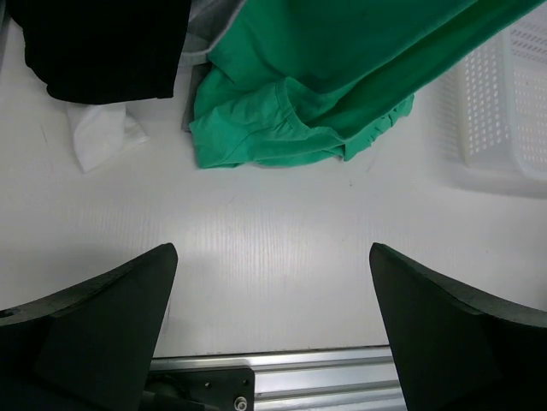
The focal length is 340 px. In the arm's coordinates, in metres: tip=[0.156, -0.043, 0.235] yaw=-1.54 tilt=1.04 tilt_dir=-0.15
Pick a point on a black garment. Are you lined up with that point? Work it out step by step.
Black garment: at (99, 51)
Going straight down, the gripper lands at: (213, 251)
Gap right in the image ~ -0.101 m
Gap up in the image ~ 0.148 m
Image right, in the arm's axes = (cos(yaw), sin(yaw)) = (cos(-1.54), sin(-1.54)) = (0.031, -1.000)
Image up, in the arm's axes = (-sin(yaw), cos(yaw)) = (1.000, 0.031)
Move = gap right * image right + gap up * image up = -0.101 * (0.031, -1.000) + 0.148 * (1.000, 0.031) = (0.145, 0.106) m
Goal = tip + move = (0.156, -0.043) + (0.145, 0.106) = (0.301, 0.063) m
Length of the move = sqrt(0.145**2 + 0.106**2) = 0.180 m
Lined up (within 0.02 m)? 0.180 >= 0.02, so no
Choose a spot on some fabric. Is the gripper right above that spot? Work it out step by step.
Fabric: at (105, 132)
Going straight down, the gripper lands at: (213, 251)
Gap right in the image ~ -0.110 m
Gap up in the image ~ 0.115 m
Image right, in the arm's axes = (cos(yaw), sin(yaw)) = (cos(-1.54), sin(-1.54)) = (0.031, -1.000)
Image up, in the arm's axes = (-sin(yaw), cos(yaw)) = (1.000, 0.031)
Move = gap right * image right + gap up * image up = -0.110 * (0.031, -1.000) + 0.115 * (1.000, 0.031) = (0.112, 0.114) m
Goal = tip + move = (0.156, -0.043) + (0.112, 0.114) = (0.268, 0.071) m
Length of the move = sqrt(0.112**2 + 0.114**2) = 0.160 m
Lined up (within 0.02 m)? 0.160 >= 0.02, so no
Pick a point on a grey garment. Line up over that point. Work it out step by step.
Grey garment: at (211, 17)
Going straight down, the gripper lands at: (213, 251)
Gap right in the image ~ -0.022 m
Gap up in the image ~ 0.174 m
Image right, in the arm's axes = (cos(yaw), sin(yaw)) = (cos(-1.54), sin(-1.54)) = (0.031, -1.000)
Image up, in the arm's axes = (-sin(yaw), cos(yaw)) = (1.000, 0.031)
Move = gap right * image right + gap up * image up = -0.022 * (0.031, -1.000) + 0.174 * (1.000, 0.031) = (0.173, 0.027) m
Goal = tip + move = (0.156, -0.043) + (0.173, 0.027) = (0.329, -0.016) m
Length of the move = sqrt(0.173**2 + 0.027**2) = 0.175 m
Lined up already (within 0.02 m)? 0.175 >= 0.02, so no
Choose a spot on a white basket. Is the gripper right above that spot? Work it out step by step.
White basket: at (502, 77)
Going straight down, the gripper lands at: (213, 251)
Gap right in the image ~ 0.338 m
Gap up in the image ~ 0.212 m
Image right, in the arm's axes = (cos(yaw), sin(yaw)) = (cos(-1.54), sin(-1.54)) = (0.031, -1.000)
Image up, in the arm's axes = (-sin(yaw), cos(yaw)) = (1.000, 0.031)
Move = gap right * image right + gap up * image up = 0.338 * (0.031, -1.000) + 0.212 * (1.000, 0.031) = (0.222, -0.331) m
Goal = tip + move = (0.156, -0.043) + (0.222, -0.331) = (0.378, -0.374) m
Length of the move = sqrt(0.222**2 + (-0.331)**2) = 0.399 m
Lined up (within 0.02 m)? 0.399 >= 0.02, so no
